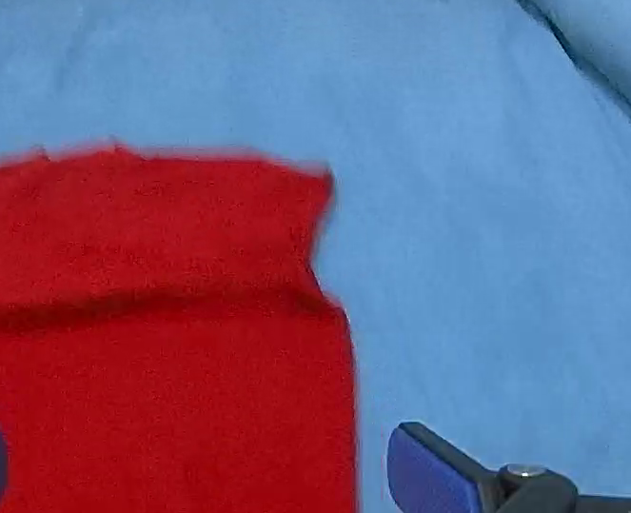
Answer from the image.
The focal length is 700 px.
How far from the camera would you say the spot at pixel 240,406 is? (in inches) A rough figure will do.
The spot at pixel 240,406 sits about 15 in away.
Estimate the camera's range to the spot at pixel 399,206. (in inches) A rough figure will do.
Close to 21 in.
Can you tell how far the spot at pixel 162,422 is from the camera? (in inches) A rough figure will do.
Close to 15 in.
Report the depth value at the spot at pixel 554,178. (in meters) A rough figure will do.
0.55 m or so.
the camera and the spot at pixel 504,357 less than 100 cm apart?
yes
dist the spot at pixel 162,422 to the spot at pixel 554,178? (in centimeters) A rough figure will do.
approx 36 cm
